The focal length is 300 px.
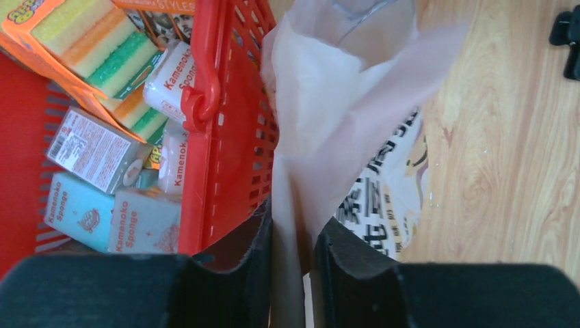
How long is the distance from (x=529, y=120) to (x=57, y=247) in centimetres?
56.4

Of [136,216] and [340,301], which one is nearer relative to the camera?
[340,301]

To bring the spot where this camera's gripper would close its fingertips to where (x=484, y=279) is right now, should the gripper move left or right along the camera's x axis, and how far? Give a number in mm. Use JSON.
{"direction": "right", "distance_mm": 23}

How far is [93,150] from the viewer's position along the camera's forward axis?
331 millimetres

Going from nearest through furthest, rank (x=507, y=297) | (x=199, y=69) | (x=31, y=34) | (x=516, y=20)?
(x=507, y=297) → (x=199, y=69) → (x=31, y=34) → (x=516, y=20)

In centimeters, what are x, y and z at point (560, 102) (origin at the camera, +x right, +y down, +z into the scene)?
(29.1, -7.1, 32.0)

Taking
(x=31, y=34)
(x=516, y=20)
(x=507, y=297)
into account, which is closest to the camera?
(x=507, y=297)

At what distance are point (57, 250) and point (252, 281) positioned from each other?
0.378m

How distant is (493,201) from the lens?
0.338 m

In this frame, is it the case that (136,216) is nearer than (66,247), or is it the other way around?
(136,216)

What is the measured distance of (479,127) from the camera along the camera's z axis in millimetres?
340

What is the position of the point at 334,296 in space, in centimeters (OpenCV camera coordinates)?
(1.0, 3.2, 7.3)

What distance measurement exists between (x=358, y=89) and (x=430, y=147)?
0.271 metres

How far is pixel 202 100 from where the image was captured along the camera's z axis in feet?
0.514

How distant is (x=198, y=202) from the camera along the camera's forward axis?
0.544ft

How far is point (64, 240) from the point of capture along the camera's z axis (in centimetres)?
38.0

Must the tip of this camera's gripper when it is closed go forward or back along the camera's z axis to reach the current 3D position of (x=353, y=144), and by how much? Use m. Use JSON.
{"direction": "back", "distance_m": 0.034}

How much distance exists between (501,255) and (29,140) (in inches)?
21.96

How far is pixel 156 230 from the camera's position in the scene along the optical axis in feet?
0.960

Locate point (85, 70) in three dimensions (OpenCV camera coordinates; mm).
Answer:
(-183, -85, 254)

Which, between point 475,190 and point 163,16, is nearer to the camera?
point 163,16

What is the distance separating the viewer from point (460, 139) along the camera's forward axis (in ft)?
1.132

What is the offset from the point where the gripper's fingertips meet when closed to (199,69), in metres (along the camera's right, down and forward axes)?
(-0.050, -0.070, 0.008)

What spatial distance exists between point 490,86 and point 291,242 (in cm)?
34.0

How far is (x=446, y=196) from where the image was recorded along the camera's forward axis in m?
0.350

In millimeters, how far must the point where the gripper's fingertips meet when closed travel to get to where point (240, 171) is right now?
121

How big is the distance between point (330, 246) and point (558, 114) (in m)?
0.371
